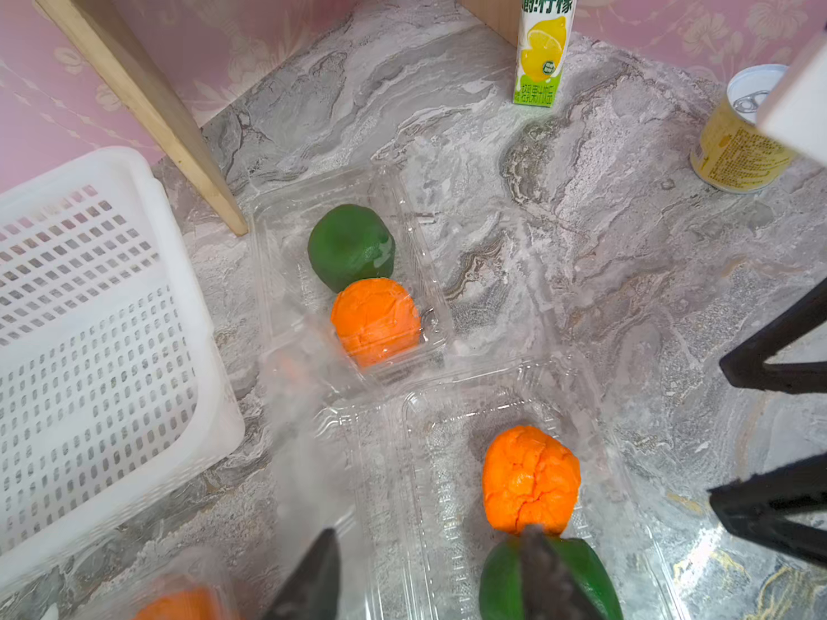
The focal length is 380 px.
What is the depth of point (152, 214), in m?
0.264
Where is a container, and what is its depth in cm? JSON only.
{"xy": [66, 404], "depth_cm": 32.6}
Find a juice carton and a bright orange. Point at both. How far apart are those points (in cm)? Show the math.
Juice carton: at (544, 26), depth ≈ 34.6 cm
Bright orange: at (529, 467), depth ≈ 22.7 cm
Gap across the image ≈ 34.1 cm
Depth gap = 34.6 − 22.7 = 11.9 cm
Straight-line distance = √(gap across the image² + depth gap²) = √(34.1² + 11.9²) = 36.1 cm
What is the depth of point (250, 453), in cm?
30.0
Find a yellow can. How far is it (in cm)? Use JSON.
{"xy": [738, 159], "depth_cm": 32.1}
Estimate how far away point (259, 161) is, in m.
0.429
